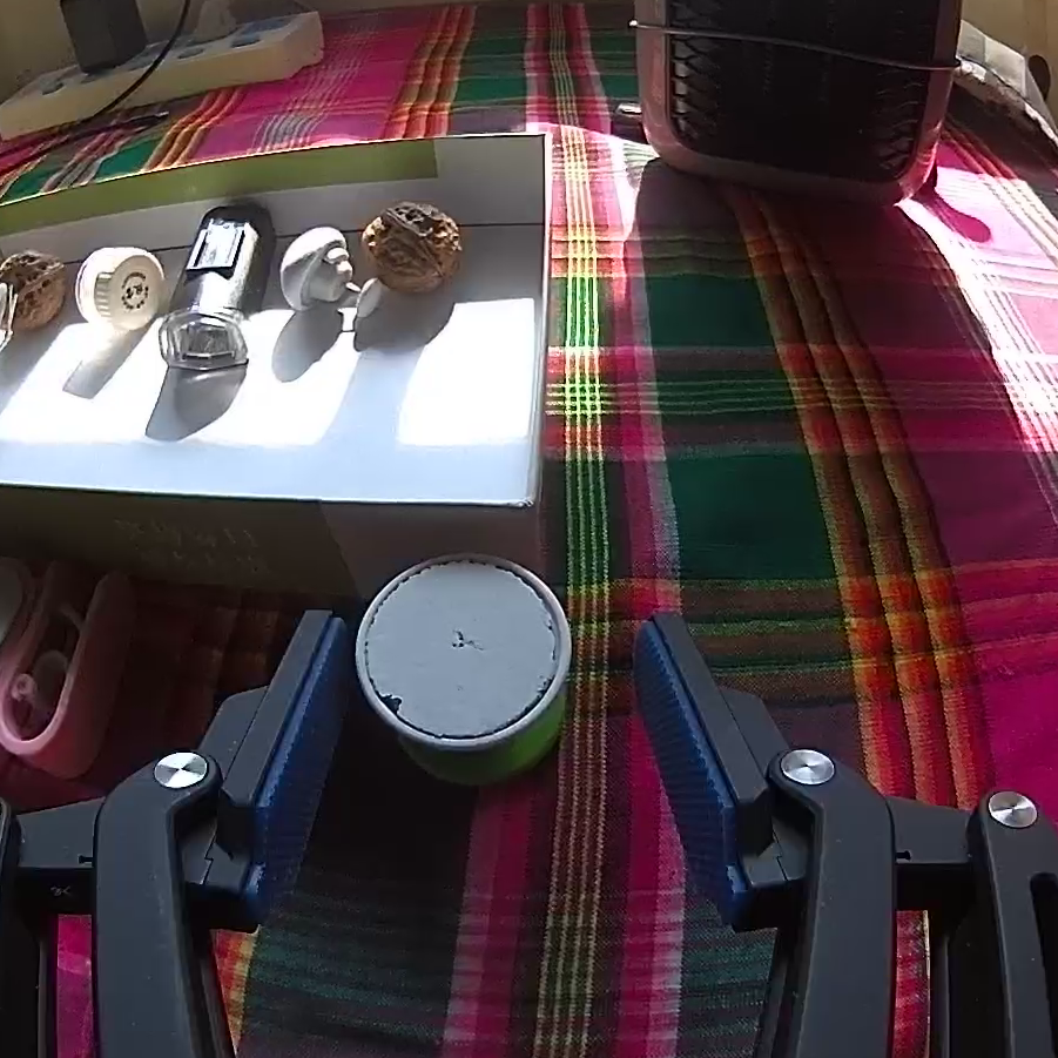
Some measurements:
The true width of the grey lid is 3.0 cm.
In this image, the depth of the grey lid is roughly 11.1 cm.
